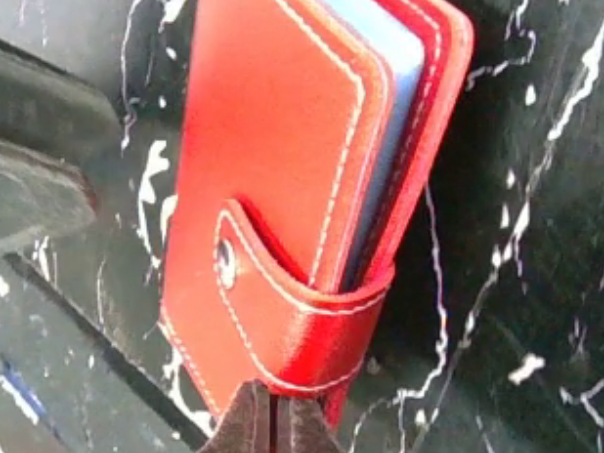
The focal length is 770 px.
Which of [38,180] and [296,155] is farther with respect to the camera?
[38,180]

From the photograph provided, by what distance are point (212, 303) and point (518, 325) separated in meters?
0.062

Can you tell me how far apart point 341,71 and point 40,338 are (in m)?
0.244

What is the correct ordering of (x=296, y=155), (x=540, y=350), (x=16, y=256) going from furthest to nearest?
(x=16, y=256)
(x=540, y=350)
(x=296, y=155)

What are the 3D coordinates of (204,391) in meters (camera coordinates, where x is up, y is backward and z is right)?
(-0.039, -0.178, -0.023)

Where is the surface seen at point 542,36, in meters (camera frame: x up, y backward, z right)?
(0.031, -0.129, 0.039)

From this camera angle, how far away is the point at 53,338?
30.4 cm

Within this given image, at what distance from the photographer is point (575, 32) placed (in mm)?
125

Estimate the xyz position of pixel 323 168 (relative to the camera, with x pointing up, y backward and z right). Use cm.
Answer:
(0.8, -11.6, 0.3)

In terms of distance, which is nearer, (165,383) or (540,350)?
(540,350)

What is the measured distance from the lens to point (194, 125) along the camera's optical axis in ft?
0.525

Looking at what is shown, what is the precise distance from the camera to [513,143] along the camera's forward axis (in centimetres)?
13.7

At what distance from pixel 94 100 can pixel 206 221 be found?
6.3cm

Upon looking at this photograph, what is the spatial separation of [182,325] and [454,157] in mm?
79

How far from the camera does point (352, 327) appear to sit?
12.4 cm

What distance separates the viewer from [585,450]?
0.143 meters

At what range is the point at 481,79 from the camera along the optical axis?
0.138m

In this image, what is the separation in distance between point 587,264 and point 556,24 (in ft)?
0.132

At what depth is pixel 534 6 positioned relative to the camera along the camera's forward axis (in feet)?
0.422

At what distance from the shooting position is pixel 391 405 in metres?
0.175

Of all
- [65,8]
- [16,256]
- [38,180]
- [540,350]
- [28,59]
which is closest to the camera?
[540,350]

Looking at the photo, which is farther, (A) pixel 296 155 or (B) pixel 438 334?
(B) pixel 438 334

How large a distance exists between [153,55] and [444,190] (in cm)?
9.2
